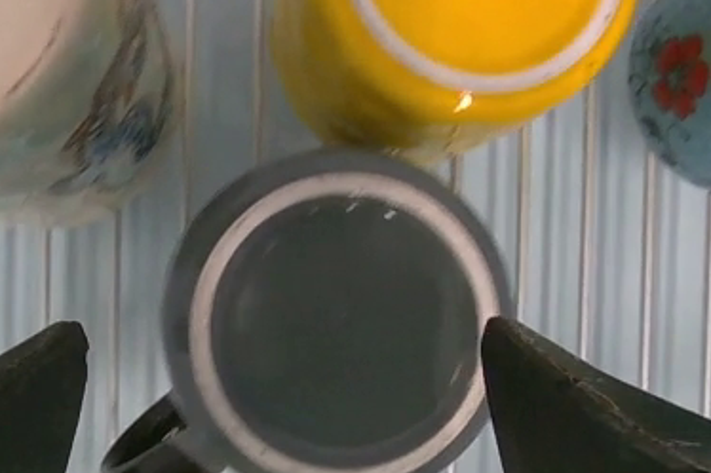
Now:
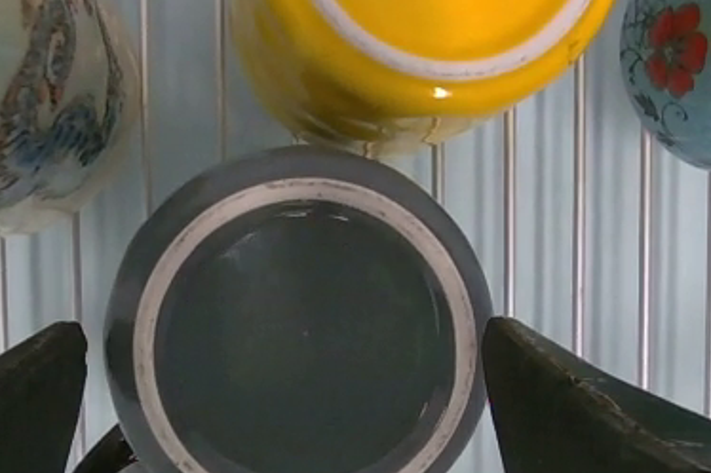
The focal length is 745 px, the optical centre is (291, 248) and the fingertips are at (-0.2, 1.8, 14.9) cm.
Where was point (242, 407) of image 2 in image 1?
[286, 380]
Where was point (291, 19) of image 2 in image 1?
[339, 31]
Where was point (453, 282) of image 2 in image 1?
[480, 274]
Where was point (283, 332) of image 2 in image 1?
[325, 314]
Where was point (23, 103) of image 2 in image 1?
[109, 96]
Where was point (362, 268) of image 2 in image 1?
[396, 259]
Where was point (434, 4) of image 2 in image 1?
[467, 23]
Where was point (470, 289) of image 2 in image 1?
[495, 282]
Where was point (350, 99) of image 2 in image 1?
[385, 107]
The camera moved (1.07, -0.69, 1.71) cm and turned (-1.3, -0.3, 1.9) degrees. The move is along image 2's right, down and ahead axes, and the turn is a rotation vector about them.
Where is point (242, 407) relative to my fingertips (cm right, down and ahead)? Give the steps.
In image 1: (286, 380)
Lens distortion: small
With the camera's turn undone = (286, 380) rotated by (1.3, 0.3, -1.9) degrees = (294, 363)
Shift in x = 294 − 242 = 52 px
Pixels from centre = 294 − 291 = 3 px
Depth = (focal length × move right − pixels from centre × move ahead) ÷ shift = (745 × 1.07 − 3 × 1.71) ÷ 52 = (797.15 − 5.13) ÷ 52 = 792.02 ÷ 52 = 15.2 cm
Right of the camera = (x − centre x) × depth ÷ focal length = (242 − 291) × 15.2 ÷ 745 = -1.0 cm
Down from the camera = (y − centre y) × depth ÷ focal length = (407 − 248) × 15.2 ÷ 745 = 3.2 cm
Offset = (right, down, depth) − fingertips = (-1.0, 3.2, 15.2) − (-0.2, 1.8, 14.9) = (-0.8, 1.4, 0.3) cm
Between the fingers? maybe
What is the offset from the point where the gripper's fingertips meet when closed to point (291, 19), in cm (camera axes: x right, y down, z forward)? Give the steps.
In image 1: (339, 31)
Lens distortion: small
With the camera's turn undone = (339, 31) rotated by (1.3, 0.3, -1.9) degrees = (336, 11)
Shift in x = 336 − 291 = 45 px
Pixels from centre = 336 − 291 = 45 px
Depth = (focal length × move right − pixels from centre × move ahead) ÷ shift = (745 × 1.07 − 45 × 1.71) ÷ 45 = (797.15 − 76.95) ÷ 45 = 720.2 ÷ 45 = 16.0 cm
Right of the camera = (x − centre x) × depth ÷ focal length = (291 − 291) × 16.0 ÷ 745 = 0.0 cm
Down from the camera = (y − centre y) × depth ÷ focal length = (19 − 248) × 16.0 ÷ 745 = -4.9 cm
Offset = (right, down, depth) − fingertips = (0.0, -4.9, 16.0) − (-0.2, 1.8, 14.9) = (0.2, -6.7, 1.1) cm
Between the fingers? no
